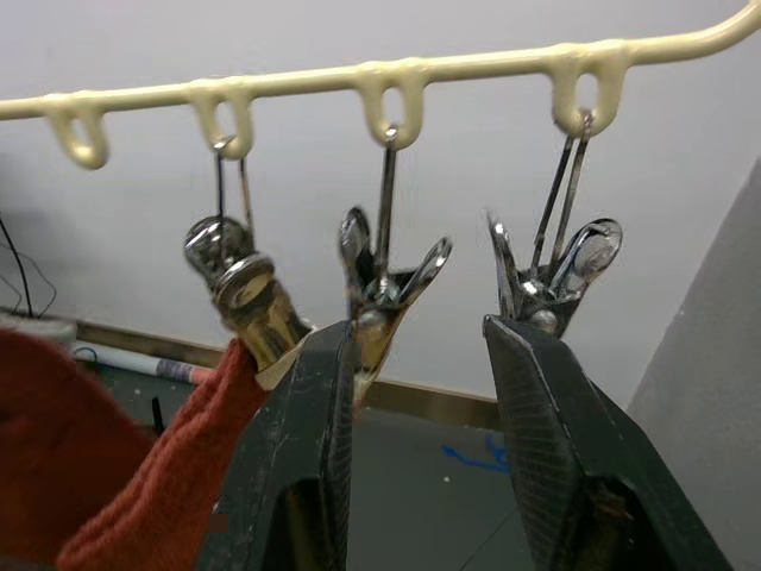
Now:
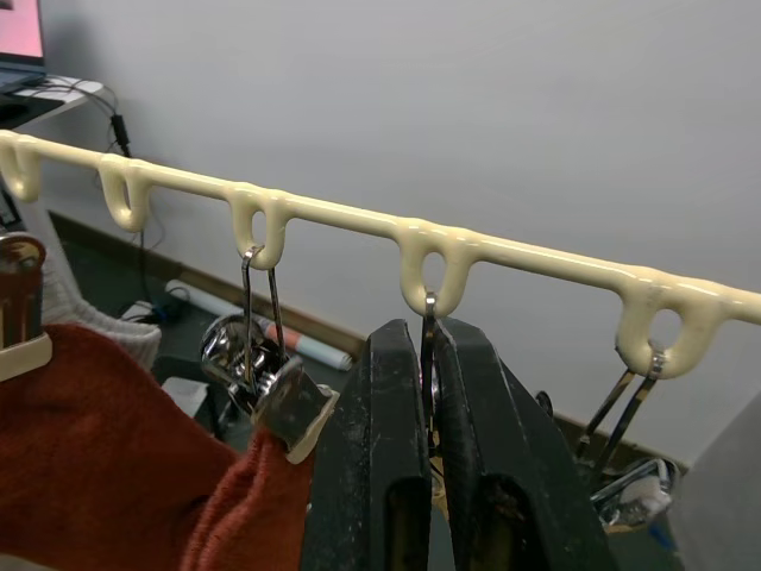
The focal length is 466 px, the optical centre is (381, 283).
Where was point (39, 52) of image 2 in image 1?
out of view
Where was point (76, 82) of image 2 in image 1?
out of view
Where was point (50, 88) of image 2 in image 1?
out of view
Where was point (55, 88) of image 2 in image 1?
out of view
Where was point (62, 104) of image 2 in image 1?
out of view
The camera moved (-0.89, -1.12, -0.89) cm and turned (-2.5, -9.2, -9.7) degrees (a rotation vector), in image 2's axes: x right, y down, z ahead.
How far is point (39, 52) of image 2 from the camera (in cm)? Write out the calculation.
Same point in image 1: out of view, so can't triangulate
Depth by eye ≈ 90.6 cm
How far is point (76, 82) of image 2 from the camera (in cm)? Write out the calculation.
Same point in image 1: out of view, so can't triangulate
Depth by eye ≈ 90.8 cm
